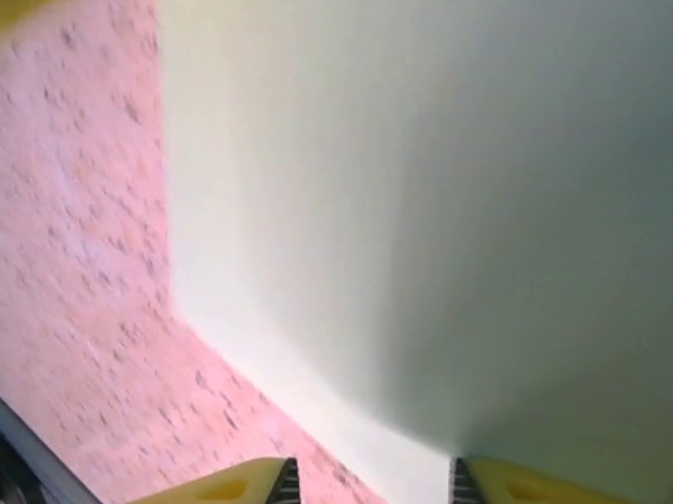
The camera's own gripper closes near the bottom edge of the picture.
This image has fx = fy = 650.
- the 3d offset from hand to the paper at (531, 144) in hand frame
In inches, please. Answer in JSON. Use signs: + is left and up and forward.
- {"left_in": -0.6, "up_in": 2.1, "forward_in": -0.2}
